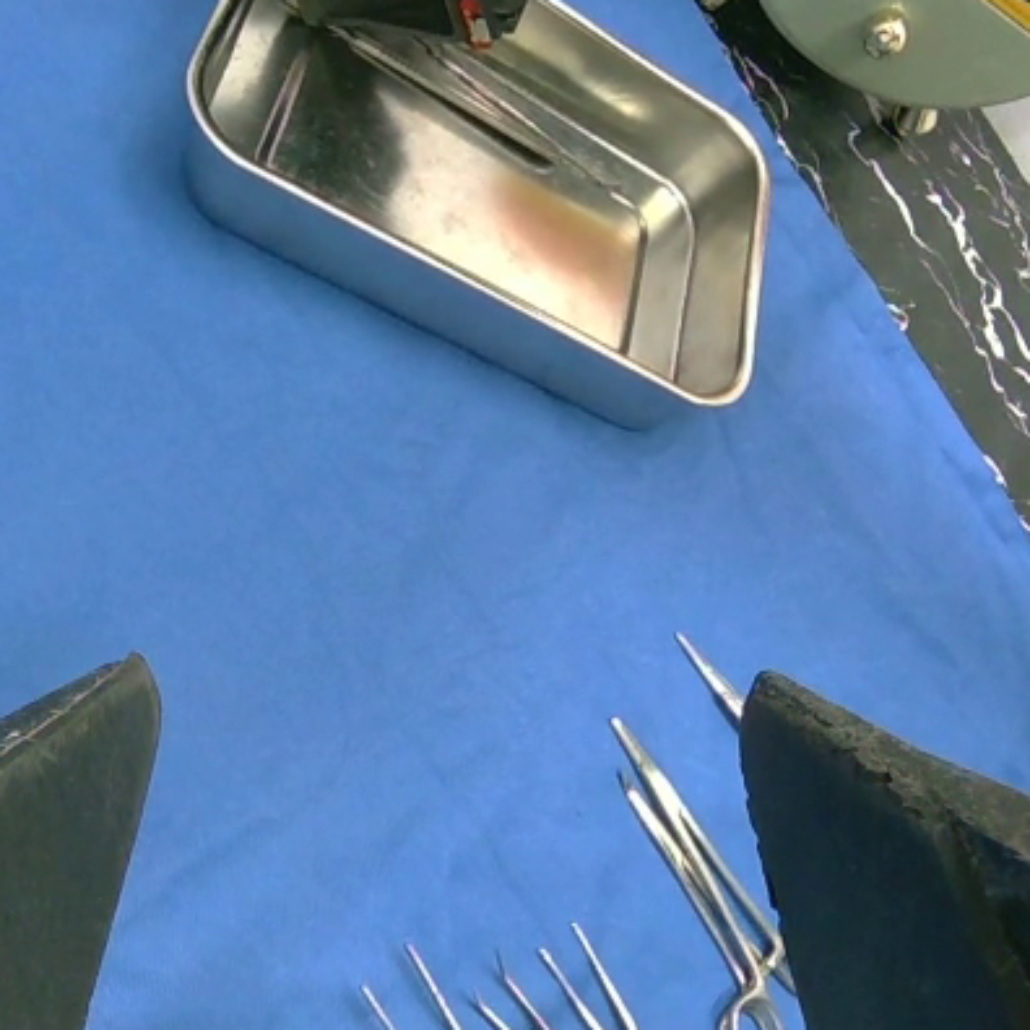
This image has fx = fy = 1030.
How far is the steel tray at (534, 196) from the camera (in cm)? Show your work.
Actual size ≈ 23.9 cm
Opposite edges: (212, 24), (756, 296)
Apparent size = √((756 - 212)² + (296 - 24)²) = 608 px
Depth = focal length · actual size / apparent size = 1030 · 23.9 / 608 = 40.5 cm
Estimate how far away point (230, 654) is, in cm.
32.9
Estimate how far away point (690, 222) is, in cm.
47.8
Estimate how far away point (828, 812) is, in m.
0.114
